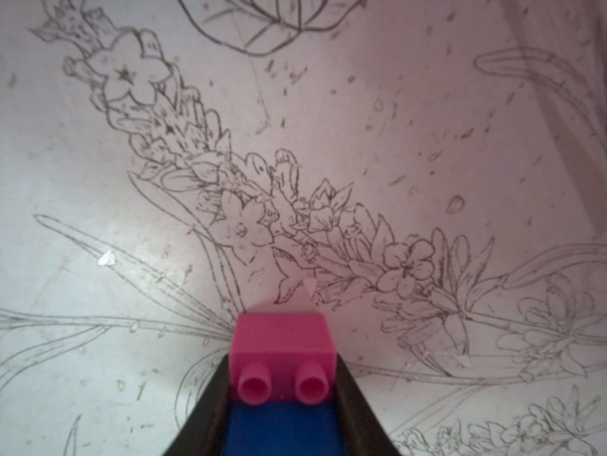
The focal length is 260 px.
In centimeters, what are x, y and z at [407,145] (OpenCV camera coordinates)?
(3.4, -2.6, 8.8)

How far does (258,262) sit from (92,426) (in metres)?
0.089

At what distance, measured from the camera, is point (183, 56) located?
0.071 m

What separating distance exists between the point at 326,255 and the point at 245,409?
0.163ft

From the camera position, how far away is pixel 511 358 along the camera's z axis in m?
0.117

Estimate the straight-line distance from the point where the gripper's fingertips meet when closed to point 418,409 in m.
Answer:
0.064

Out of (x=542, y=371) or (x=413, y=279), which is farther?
(x=542, y=371)

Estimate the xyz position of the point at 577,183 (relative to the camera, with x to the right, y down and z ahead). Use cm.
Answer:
(9.9, -1.5, 10.2)

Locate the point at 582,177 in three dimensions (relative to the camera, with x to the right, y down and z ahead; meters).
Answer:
(0.100, -0.017, 0.102)

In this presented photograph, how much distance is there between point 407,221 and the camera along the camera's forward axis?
95 millimetres

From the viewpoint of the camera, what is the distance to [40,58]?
0.065 meters

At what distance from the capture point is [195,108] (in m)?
0.075

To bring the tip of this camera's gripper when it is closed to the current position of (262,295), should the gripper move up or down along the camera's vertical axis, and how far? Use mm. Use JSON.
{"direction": "up", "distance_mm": 26}

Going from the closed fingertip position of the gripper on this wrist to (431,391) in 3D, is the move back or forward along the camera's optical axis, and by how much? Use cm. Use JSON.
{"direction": "forward", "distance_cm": 1.9}

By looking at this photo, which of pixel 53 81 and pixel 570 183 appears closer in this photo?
pixel 53 81

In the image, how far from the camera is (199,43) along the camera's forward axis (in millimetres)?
71

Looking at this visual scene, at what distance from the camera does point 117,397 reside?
92mm

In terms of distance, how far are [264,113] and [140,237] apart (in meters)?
0.055

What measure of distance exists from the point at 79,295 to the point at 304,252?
78 mm

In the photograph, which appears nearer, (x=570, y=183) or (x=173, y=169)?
(x=173, y=169)

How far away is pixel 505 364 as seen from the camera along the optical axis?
11.7cm

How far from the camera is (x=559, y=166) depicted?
0.099 meters

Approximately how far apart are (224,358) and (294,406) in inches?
1.23

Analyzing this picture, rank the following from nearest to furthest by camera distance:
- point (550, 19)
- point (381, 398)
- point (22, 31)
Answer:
point (22, 31)
point (550, 19)
point (381, 398)

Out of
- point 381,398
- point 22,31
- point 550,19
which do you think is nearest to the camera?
point 22,31

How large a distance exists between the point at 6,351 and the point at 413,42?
0.545ft

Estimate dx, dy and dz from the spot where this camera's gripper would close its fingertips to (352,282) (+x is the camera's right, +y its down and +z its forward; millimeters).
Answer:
(26, -30, 1)
